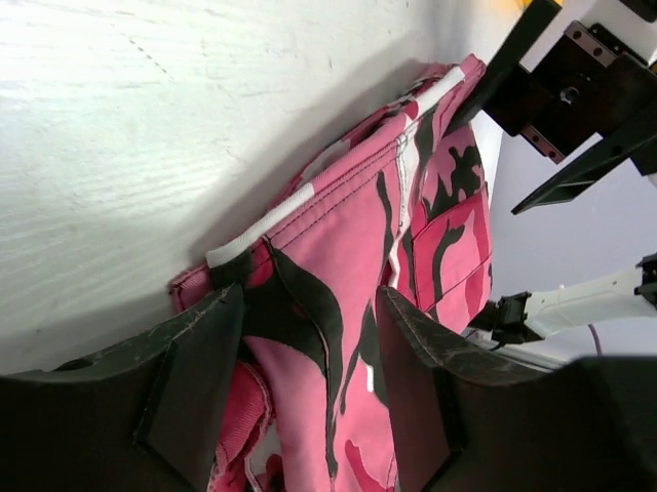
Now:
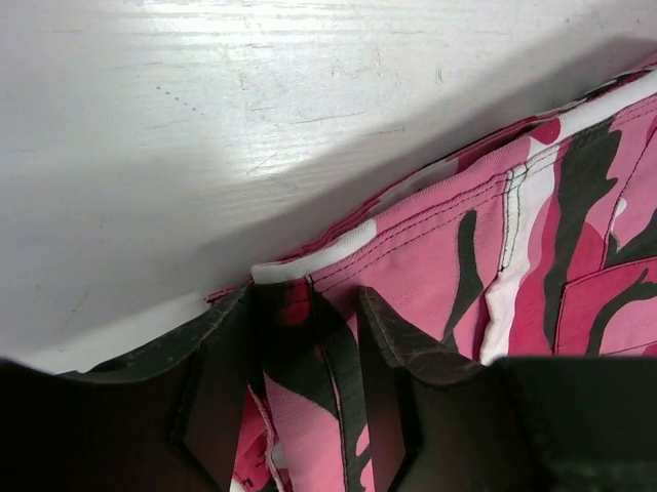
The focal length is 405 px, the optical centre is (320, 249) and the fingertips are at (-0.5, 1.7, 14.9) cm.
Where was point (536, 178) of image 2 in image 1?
[410, 146]
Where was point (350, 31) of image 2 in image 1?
[276, 13]
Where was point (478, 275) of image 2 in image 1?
[392, 230]
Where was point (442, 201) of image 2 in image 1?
[358, 162]
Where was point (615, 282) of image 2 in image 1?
[436, 232]
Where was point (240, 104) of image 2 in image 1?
[202, 70]
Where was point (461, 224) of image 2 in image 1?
[377, 183]
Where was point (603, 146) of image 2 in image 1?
[431, 126]
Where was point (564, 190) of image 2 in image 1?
[420, 158]
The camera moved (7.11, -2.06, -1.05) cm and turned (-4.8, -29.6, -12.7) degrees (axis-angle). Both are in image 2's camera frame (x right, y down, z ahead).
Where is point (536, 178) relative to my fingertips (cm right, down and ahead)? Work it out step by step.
In image 1: (410, 146)
Lens distortion: small
With the camera's turn undone = (410, 146) rotated by (4.8, 29.6, 12.7) degrees = (730, 126)
Parallax in x = 730 - 536 = 194 px
Pixels from centre = 730 - 320 = 410 px
Depth = (focal length · move right - pixels from centre · move ahead) / parallax = (405 · 7.11 - 410 · (-1.05)) / 194 = (2879.55 - (-430.5)) / 194 = 3310.05 / 194 = 17.1 cm
Right of the camera = (x - centre x) · depth / focal length = (536 - 320) · 17.1 / 405 = 9.1 cm
Down from the camera = (y - centre y) · depth / focal length = (178 - 249) · 17.1 / 405 = -3.0 cm
Offset = (right, down, depth) - fingertips = (9.1, -3.0, 17.1) - (-0.5, 1.7, 14.9) = (9.6, -4.7, 2.2) cm
Would closing now pinch that exact spot? no
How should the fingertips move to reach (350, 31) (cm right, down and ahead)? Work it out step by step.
In image 1: (276, 13)
Lens distortion: small
With the camera's turn undone = (276, 13) rotated by (4.8, 29.6, 12.7) degrees = (569, -48)
Parallax in x = 569 - 350 = 219 px
Pixels from centre = 569 - 320 = 249 px
Depth = (focal length · move right - pixels from centre · move ahead) / parallax = (405 · 7.11 - 249 · (-1.05)) / 219 = (2879.55 - (-261.45)) / 219 = 3141 / 219 = 14.3 cm
Right of the camera = (x - centre x) · depth / focal length = (350 - 320) · 14.3 / 405 = 1.1 cm
Down from the camera = (y - centre y) · depth / focal length = (31 - 249) · 14.3 / 405 = -7.7 cm
Offset = (right, down, depth) - fingertips = (1.1, -7.7, 14.3) - (-0.5, 1.7, 14.9) = (1.6, -9.4, -0.6) cm
Would closing now pinch that exact spot? no
